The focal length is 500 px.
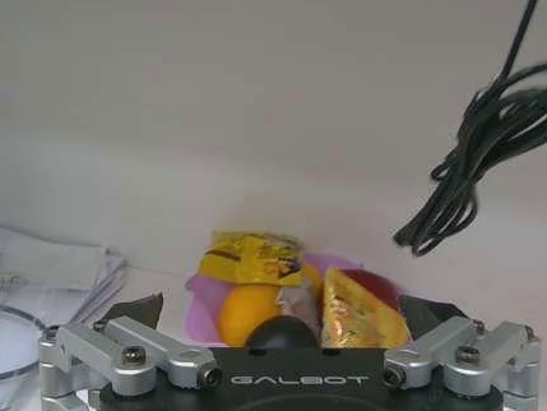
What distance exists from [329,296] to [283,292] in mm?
45

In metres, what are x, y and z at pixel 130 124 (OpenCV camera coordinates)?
(-0.148, -0.084, 0.510)

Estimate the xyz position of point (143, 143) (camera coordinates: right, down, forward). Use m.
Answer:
(-0.136, -0.065, 0.516)

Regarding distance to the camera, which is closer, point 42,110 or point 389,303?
point 389,303

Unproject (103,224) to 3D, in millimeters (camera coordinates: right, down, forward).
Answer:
(-189, 21, 552)

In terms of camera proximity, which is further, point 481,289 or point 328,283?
point 481,289

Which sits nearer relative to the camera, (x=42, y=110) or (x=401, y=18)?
(x=401, y=18)

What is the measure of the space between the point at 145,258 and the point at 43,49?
0.245m

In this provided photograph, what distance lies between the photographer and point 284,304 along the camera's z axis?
43.2 centimetres

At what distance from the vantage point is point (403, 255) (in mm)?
536

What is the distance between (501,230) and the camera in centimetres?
51.5

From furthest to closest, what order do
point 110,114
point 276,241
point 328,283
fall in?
1. point 110,114
2. point 276,241
3. point 328,283

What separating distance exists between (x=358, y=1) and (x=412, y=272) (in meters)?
0.281

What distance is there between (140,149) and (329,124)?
0.648ft

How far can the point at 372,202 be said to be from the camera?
1.693 ft

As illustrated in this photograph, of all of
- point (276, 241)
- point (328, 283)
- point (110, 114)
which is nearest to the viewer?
point (328, 283)

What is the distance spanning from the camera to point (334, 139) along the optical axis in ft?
1.632

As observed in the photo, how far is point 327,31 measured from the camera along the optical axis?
462 mm

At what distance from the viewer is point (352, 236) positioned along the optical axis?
20.90 inches

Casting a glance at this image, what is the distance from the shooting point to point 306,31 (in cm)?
46.3

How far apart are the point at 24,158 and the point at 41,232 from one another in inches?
3.44

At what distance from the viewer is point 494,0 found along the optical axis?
44.0cm

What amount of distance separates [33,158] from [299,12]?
1.054ft
